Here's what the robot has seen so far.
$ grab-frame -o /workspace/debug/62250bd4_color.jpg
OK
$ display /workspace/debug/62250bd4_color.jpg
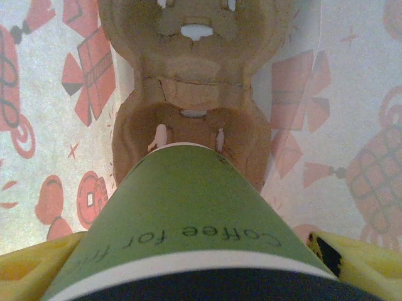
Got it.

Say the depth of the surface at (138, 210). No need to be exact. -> 7 cm
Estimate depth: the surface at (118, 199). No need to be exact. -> 9 cm
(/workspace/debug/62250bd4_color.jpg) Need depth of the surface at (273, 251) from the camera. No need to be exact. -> 6 cm
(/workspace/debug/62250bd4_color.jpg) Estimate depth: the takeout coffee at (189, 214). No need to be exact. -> 6 cm
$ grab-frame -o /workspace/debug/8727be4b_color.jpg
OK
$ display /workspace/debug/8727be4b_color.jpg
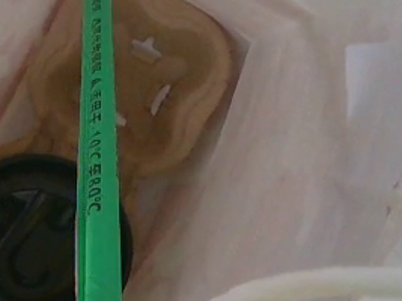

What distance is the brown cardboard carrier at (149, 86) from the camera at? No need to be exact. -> 38 cm
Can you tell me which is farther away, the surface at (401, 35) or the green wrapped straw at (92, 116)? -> the surface at (401, 35)
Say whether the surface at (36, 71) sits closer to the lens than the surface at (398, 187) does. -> nope
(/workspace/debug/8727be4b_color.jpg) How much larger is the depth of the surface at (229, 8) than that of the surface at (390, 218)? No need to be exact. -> 16 cm
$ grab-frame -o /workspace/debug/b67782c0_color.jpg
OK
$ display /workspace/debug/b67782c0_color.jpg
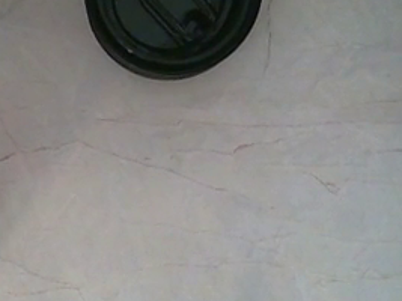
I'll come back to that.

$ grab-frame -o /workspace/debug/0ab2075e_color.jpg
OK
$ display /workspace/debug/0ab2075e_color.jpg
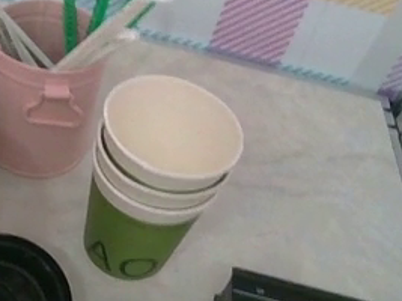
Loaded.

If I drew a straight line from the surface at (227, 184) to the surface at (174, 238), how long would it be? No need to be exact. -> 16 cm
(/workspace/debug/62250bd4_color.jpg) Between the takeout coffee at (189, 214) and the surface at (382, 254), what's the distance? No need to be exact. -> 6 cm
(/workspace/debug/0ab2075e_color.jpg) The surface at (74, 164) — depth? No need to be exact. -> 50 cm
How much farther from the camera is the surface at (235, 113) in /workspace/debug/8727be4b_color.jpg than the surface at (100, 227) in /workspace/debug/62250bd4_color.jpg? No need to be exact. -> 26 cm
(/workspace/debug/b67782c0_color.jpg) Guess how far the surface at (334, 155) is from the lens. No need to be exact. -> 34 cm
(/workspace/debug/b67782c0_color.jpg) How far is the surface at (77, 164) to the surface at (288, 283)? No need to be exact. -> 14 cm
